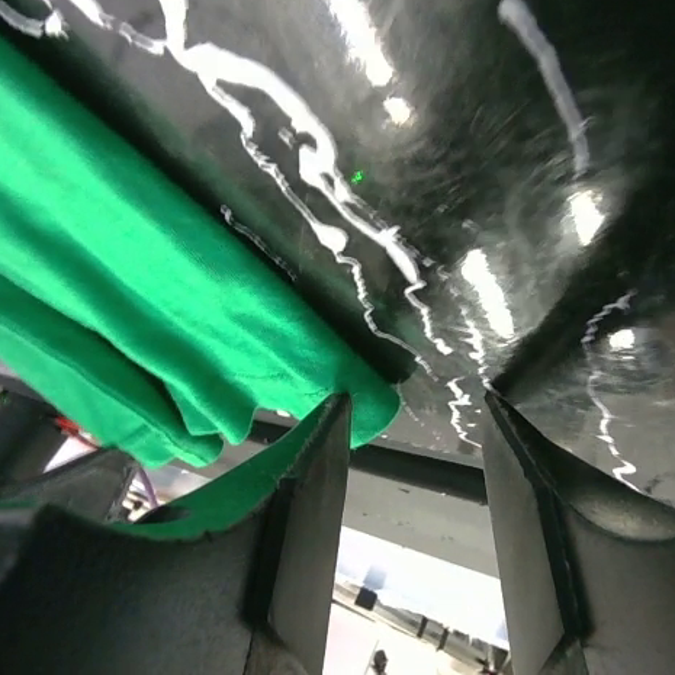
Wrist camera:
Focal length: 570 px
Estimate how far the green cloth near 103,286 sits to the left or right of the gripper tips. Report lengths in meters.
left by 0.094 meters
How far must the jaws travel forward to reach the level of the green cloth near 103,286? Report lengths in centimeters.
4.0 centimeters
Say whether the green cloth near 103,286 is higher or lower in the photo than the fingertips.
higher
